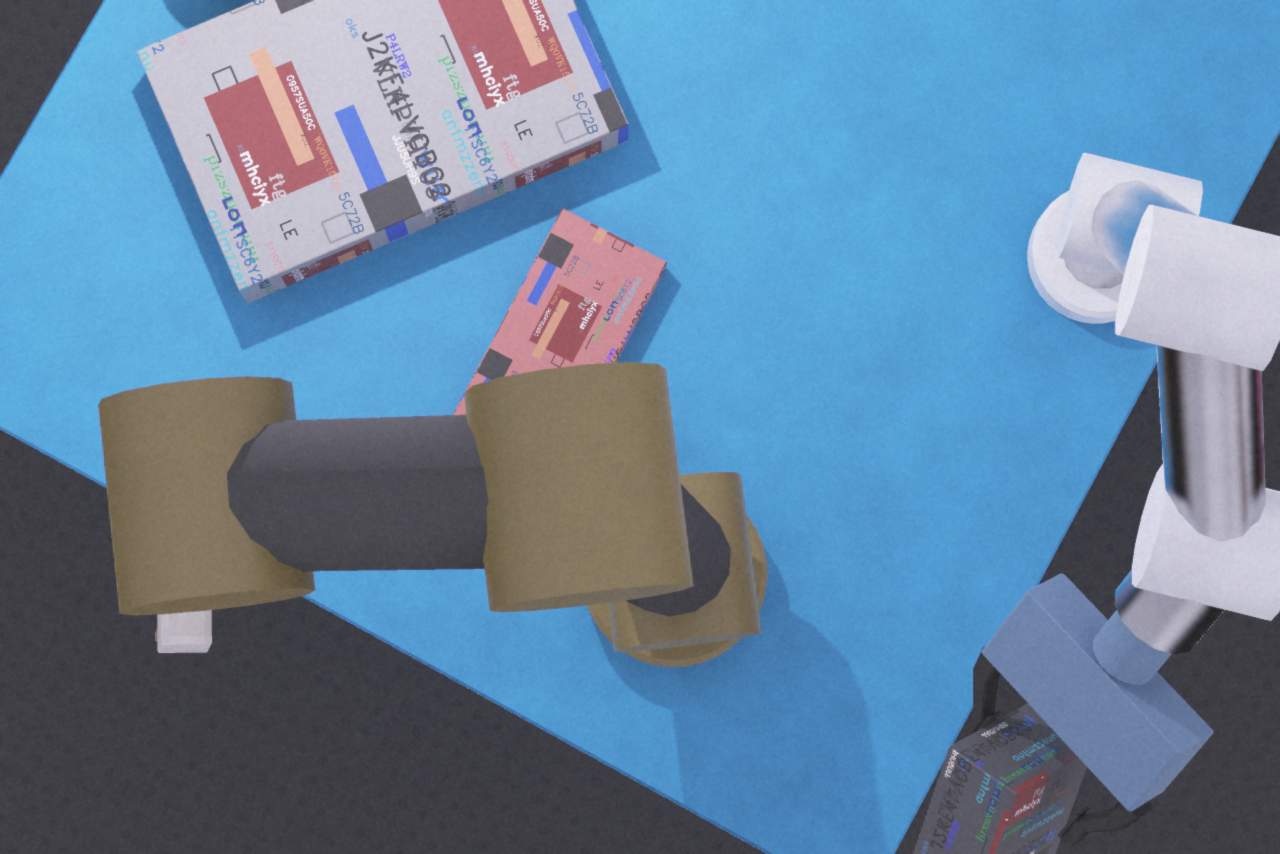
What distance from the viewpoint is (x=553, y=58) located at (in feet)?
7.36

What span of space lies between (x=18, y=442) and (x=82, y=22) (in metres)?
0.42

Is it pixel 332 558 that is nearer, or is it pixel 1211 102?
pixel 332 558

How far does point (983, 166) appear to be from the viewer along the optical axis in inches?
90.40

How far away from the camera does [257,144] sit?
87.86 inches

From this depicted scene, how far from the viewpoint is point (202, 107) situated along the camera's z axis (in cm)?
223.4

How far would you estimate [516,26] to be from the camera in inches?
88.38

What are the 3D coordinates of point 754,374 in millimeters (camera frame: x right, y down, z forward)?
(84, -39, 2275)

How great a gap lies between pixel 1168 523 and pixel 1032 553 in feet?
1.55

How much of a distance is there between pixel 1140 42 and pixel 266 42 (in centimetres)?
65.0

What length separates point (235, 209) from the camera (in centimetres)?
222.6

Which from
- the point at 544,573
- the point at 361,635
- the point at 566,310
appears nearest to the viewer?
the point at 544,573

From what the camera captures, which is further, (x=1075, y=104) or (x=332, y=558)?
(x=1075, y=104)

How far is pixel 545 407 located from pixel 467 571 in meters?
0.76

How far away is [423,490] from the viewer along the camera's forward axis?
1537mm

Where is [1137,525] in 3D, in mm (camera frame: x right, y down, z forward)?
(478, 95, 2962)

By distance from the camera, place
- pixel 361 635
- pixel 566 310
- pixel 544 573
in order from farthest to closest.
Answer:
pixel 361 635
pixel 566 310
pixel 544 573

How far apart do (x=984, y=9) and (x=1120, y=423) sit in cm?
32.7

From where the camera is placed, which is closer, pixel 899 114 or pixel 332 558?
pixel 332 558

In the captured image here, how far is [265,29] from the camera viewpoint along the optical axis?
7.356ft

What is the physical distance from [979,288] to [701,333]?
0.686 ft

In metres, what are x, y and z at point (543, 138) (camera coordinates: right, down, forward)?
(-0.070, -0.209, 2.235)

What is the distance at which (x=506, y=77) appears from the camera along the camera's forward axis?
2.24m
